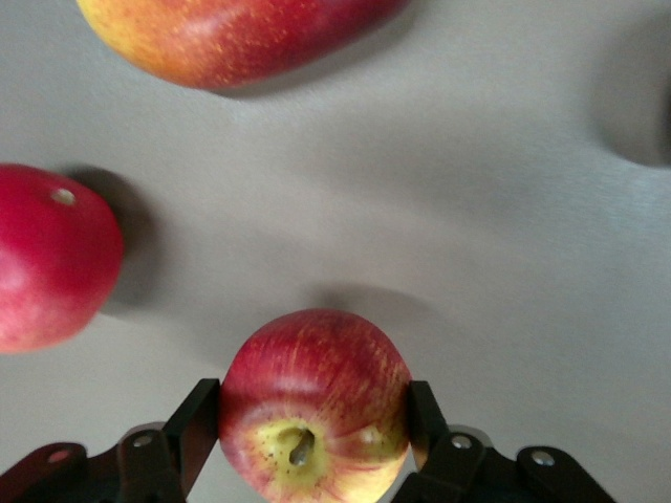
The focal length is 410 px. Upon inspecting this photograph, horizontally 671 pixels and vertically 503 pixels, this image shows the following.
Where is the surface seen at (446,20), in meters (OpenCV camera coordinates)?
(0.044, -0.096, 0.164)

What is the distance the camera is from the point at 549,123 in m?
0.172

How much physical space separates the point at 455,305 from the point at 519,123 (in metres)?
0.089

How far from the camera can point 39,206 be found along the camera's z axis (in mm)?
151

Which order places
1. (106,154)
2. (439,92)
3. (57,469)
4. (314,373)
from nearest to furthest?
(57,469) → (314,373) → (439,92) → (106,154)

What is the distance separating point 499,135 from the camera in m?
0.176

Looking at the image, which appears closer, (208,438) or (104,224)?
(208,438)

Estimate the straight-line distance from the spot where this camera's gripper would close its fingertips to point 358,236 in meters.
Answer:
0.081

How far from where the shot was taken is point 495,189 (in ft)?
0.601

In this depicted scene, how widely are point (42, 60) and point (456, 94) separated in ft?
0.611

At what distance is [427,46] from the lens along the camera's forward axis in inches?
6.60

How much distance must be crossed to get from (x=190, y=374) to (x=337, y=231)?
120mm

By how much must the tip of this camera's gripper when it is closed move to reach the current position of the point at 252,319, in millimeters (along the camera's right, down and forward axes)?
(-36, -29, 51)

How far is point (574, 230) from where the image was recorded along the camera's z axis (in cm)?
18.6

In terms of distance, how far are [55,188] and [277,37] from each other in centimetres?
10.7

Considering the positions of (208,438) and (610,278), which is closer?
(208,438)

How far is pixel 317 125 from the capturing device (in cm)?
18.2

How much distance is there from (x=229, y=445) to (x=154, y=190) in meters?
0.126

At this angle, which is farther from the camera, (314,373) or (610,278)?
(610,278)

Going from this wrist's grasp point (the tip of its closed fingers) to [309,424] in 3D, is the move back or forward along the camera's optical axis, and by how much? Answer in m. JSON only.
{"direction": "back", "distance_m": 0.039}

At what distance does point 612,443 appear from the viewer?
219 mm

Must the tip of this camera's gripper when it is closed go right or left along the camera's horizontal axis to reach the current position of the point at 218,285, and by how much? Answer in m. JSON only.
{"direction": "left", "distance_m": 0.052}

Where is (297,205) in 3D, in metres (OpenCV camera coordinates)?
(-0.020, -0.024, 0.194)

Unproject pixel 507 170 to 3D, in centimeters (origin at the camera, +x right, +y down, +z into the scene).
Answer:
(7.5, -3.8, 18.0)

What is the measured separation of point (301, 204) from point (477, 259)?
8.8 cm

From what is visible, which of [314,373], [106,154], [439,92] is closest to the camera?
[314,373]

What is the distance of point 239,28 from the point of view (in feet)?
0.420
